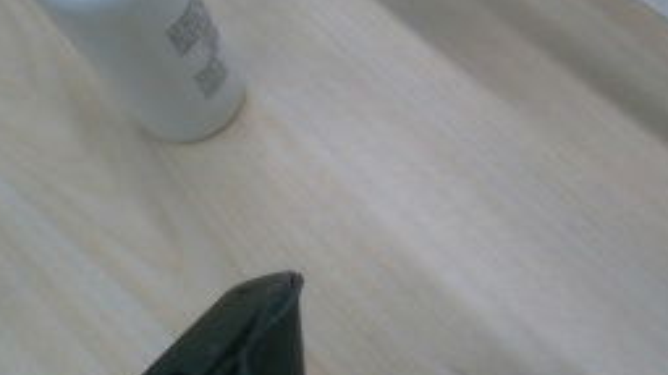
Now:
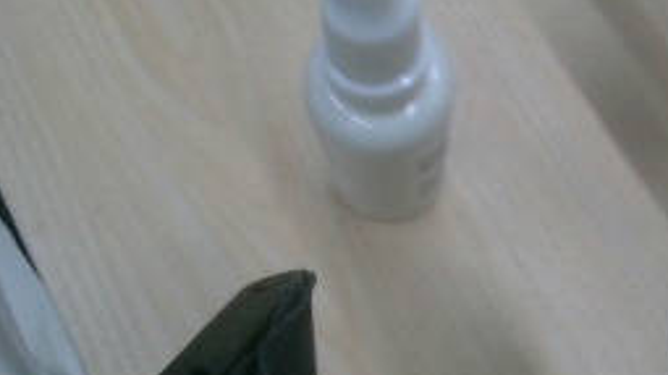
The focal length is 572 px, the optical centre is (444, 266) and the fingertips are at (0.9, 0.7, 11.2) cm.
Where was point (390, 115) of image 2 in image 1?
out of view
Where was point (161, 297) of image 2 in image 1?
out of view
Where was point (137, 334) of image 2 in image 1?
out of view
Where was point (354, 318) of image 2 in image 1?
[176, 236]
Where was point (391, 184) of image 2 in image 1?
[158, 76]
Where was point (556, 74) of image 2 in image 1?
out of view
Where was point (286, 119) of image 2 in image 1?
[86, 79]
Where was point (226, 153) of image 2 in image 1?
[31, 122]
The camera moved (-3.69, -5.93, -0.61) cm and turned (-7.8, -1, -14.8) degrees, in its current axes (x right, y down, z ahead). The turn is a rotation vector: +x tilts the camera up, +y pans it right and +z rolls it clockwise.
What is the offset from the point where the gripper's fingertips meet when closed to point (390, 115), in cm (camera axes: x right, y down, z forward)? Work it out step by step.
Match in image 1: out of view, so can't triangulate
Depth by eye ≈ 10.8 cm
Right of the camera = (x - centre x) * depth / focal length = (390 - 444) * 10.8 / 572 = -1.0 cm
Down from the camera = (y - centre y) * depth / focal length = (115 - 266) * 10.8 / 572 = -2.9 cm
From the fingertips = (right, down, depth) - fingertips = (-1.0, -2.9, 10.8) - (0.9, 0.7, 11.2) = (-1.9, -3.6, -0.4) cm
Would the fingertips close on that exact spot? no
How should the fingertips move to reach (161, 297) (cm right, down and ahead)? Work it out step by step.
Match in image 1: out of view, so can't triangulate
Depth by eye ≈ 15.1 cm
Right of the camera = (x - centre x) * depth / focal length = (161 - 444) * 15.1 / 572 = -7.5 cm
Down from the camera = (y - centre y) * depth / focal length = (297 - 266) * 15.1 / 572 = 0.8 cm
From the fingertips = (right, down, depth) - fingertips = (-7.5, 0.8, 15.1) - (0.9, 0.7, 11.2) = (-8.4, 0.1, 3.9) cm
Would the fingertips close on that exact spot? no
